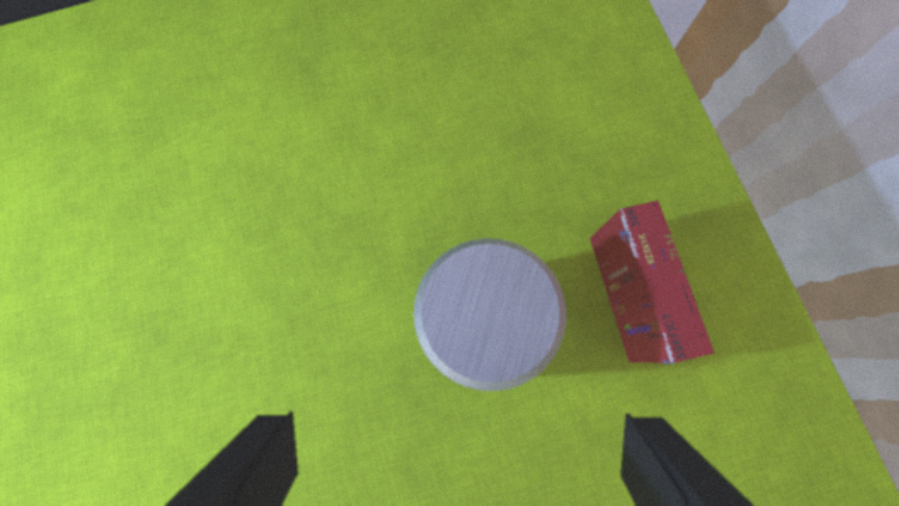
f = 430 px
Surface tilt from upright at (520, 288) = 90°
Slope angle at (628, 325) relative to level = 90°
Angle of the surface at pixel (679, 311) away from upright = 90°
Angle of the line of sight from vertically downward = 14°
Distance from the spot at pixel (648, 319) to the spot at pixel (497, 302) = 0.108 m
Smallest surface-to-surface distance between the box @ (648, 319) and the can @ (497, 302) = 0.058 m
